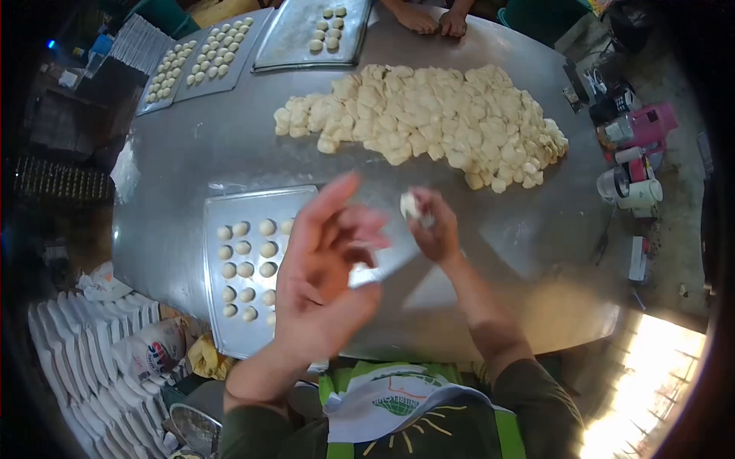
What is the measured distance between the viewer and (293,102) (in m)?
0.523

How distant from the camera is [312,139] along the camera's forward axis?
0.561m

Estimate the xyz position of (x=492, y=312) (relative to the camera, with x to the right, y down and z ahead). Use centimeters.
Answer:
(24.2, 14.5, 36.6)

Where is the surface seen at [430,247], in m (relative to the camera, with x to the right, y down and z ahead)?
(0.121, 0.024, 0.394)

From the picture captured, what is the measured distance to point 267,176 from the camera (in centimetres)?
56.0

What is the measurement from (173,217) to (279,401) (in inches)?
25.90

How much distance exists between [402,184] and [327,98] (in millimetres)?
286

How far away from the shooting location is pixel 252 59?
55.3cm

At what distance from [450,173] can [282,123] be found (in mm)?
438

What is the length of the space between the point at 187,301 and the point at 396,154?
0.762 metres

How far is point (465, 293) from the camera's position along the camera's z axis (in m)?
0.389

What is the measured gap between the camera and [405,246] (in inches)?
21.55

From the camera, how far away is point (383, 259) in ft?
1.826

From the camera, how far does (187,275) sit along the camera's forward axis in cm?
58.0

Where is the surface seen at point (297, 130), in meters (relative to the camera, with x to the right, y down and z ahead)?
(-0.158, -0.259, 0.538)

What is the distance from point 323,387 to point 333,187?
539 millimetres

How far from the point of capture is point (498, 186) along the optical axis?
51.1 cm

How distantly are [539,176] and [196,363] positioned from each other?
2121 millimetres
